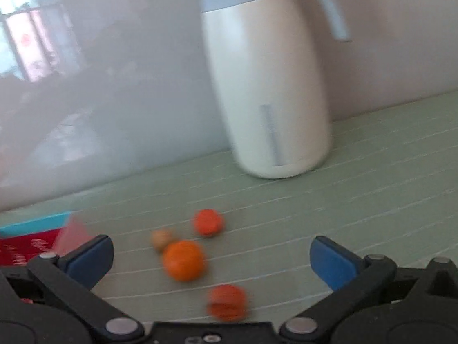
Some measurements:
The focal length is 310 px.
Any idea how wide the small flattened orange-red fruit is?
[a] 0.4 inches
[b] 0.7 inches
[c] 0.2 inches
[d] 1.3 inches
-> d
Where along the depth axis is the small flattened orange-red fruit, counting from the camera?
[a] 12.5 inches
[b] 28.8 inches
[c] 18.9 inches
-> a
